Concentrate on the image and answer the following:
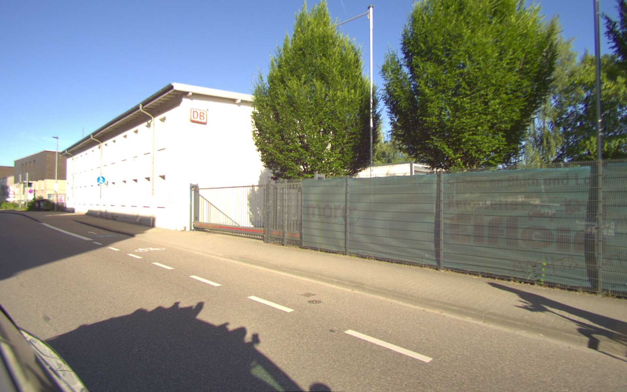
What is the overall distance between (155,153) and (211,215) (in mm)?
4960

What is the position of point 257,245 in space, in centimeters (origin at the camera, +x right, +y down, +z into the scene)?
(-169, 163, 1078)

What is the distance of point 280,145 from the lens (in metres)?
9.93

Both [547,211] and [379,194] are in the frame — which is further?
[379,194]

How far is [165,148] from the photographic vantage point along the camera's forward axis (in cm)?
1698

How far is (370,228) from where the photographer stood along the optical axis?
8.12 metres

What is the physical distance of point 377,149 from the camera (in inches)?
431

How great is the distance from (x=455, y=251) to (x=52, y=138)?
47.1 meters

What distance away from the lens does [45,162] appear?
4239cm

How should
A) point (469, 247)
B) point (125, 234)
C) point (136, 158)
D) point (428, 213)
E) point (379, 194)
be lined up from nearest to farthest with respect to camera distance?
point (469, 247)
point (428, 213)
point (379, 194)
point (125, 234)
point (136, 158)

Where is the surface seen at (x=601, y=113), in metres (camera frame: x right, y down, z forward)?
(5.22, -1.41, 5.82)

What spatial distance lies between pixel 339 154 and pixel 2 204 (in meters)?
69.3

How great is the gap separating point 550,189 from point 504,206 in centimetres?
75

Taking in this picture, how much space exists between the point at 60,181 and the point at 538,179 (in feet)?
173

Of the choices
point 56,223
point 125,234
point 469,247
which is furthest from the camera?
point 56,223

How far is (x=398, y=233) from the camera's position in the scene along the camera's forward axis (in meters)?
7.60

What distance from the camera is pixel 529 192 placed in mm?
5826

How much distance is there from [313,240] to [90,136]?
24639 millimetres

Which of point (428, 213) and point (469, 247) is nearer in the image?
point (469, 247)

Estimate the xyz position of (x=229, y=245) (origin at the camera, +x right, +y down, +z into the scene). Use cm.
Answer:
(-271, 168, 1114)

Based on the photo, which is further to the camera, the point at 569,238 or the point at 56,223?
the point at 56,223

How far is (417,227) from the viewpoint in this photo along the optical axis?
23.6ft

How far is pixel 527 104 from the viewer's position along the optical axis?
6.73m
